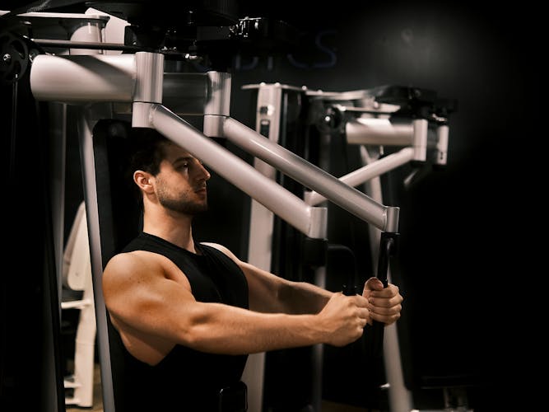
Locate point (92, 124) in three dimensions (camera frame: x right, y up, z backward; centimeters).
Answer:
(-46, 20, -194)

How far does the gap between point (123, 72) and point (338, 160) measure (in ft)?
9.96

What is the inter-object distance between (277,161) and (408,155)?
68.2 inches

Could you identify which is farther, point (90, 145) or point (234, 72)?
point (234, 72)

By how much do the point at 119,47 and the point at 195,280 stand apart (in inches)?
22.6

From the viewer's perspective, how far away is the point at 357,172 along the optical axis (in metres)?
3.02

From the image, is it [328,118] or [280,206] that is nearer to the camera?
[280,206]

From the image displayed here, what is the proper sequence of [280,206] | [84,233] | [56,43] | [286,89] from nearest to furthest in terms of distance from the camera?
1. [280,206]
2. [56,43]
3. [286,89]
4. [84,233]

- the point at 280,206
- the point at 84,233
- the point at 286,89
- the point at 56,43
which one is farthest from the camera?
the point at 84,233

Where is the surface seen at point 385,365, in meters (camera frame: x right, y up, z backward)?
(0.50, -0.72, -3.47)

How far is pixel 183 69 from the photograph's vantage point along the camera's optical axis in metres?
3.50

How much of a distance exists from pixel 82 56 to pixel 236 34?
1.15 feet

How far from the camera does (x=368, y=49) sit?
14.7ft

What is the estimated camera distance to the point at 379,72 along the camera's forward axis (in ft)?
14.7

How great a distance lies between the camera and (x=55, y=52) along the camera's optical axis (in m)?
2.00

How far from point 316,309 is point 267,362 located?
113 centimetres

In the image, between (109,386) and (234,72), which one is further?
(234,72)

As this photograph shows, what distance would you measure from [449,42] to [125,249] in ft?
9.67

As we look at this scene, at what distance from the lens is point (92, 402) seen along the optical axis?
4059 millimetres

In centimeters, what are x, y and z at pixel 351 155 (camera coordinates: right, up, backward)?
(44, 29, -441)

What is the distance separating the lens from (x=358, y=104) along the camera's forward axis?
3.61m

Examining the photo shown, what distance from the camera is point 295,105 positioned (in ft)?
10.6

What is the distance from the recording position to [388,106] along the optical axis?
3.70 meters
